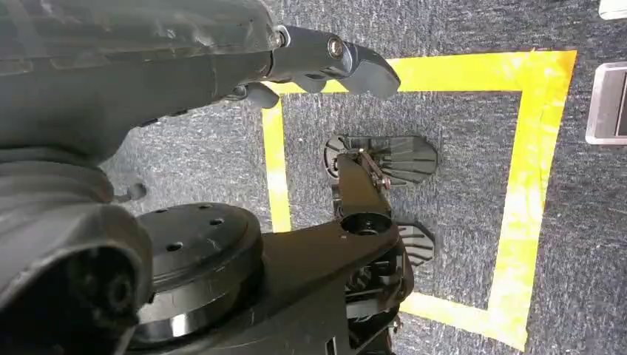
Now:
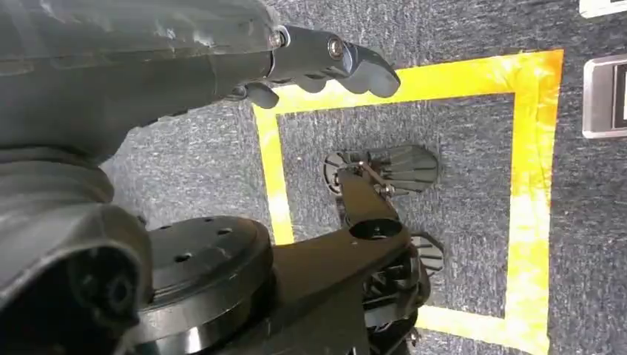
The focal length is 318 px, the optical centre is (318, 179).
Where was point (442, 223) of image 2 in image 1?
[436, 215]
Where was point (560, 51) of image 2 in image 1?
[573, 52]
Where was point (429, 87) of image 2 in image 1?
[436, 79]
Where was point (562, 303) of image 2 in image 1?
[544, 301]
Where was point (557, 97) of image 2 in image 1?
[565, 100]
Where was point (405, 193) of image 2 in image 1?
[402, 183]
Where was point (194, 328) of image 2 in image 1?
[181, 315]
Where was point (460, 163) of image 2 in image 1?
[459, 158]
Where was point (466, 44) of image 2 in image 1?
[479, 37]
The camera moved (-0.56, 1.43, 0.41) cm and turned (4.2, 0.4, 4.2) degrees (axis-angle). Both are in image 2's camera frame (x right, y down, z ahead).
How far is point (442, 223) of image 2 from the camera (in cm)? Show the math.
Same point in image 1: (436, 215)
Lens distortion: small
Without the rotation = (436, 215) rotated by (-4.2, -0.4, -4.2) degrees = (438, 230)
Shift in y = 230 - 223 = 7 px, too small to triangulate
Estimated depth ≈ 60.9 cm
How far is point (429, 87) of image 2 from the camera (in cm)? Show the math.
Same point in image 1: (436, 79)
Lens distortion: small
Without the rotation = (436, 79) rotated by (-4.2, -0.4, -4.2) degrees = (424, 96)
Shift in y = 96 - 87 = 9 px, too small to triangulate
Estimated depth ≈ 55.5 cm
